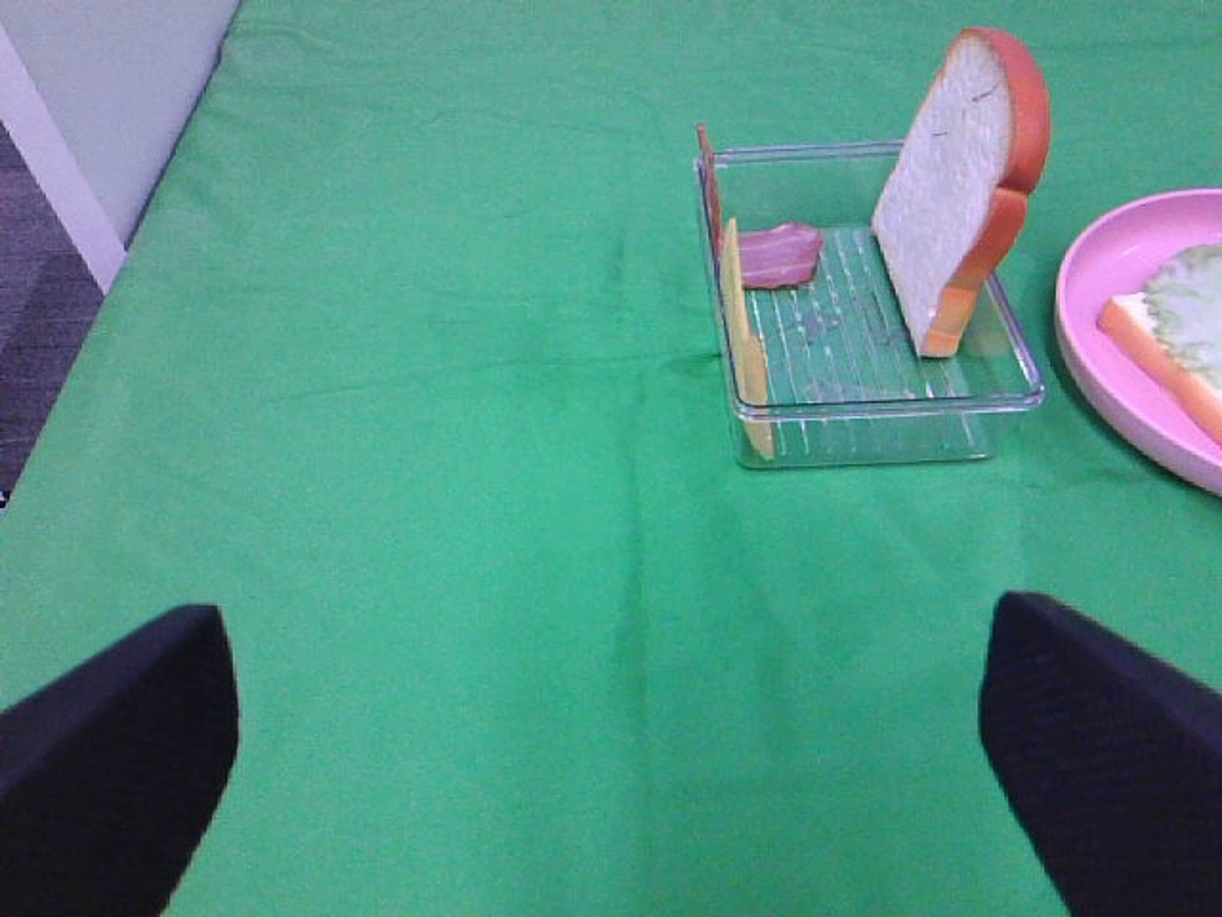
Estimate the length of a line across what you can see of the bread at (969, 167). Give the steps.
Physical size ≈ 13.5 cm
Opposite edges: (904, 315), (1024, 46)
Apparent size = √((1024 − 904)² + (315 − 46)²) = 295 px
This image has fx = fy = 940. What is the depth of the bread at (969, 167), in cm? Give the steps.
Depth = focal length × physical size ÷ apparent size = 940 × 13.5 ÷ 295 = 43.0 cm
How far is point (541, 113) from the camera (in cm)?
63.2
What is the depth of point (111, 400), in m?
0.477
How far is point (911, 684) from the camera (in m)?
0.372
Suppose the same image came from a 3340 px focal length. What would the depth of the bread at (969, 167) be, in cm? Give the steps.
Depth = focal length × physical size ÷ apparent size = 3340 × 13.5 ÷ 295 = 152.8 cm
